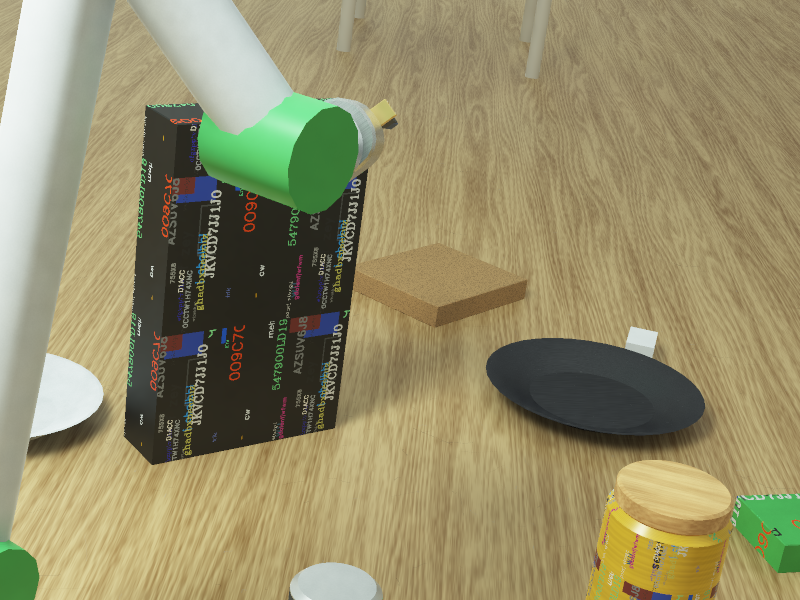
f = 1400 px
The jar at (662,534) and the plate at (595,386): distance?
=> ~52 cm.
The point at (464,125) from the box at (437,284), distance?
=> ~84 cm.
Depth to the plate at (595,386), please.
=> ~142 cm.
